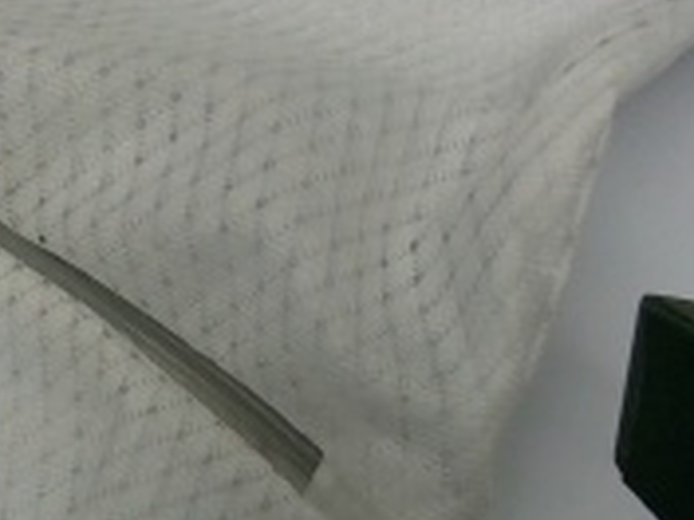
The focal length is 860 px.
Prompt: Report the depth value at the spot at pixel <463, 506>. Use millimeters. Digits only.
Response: 148

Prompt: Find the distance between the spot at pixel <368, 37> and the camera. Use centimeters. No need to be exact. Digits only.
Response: 20

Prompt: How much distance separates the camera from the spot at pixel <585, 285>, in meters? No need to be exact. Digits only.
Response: 0.18

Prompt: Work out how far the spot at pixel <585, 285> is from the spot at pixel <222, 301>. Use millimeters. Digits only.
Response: 77

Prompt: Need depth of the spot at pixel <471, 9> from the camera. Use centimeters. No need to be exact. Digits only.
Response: 20

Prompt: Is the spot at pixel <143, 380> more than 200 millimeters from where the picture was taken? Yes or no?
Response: No.

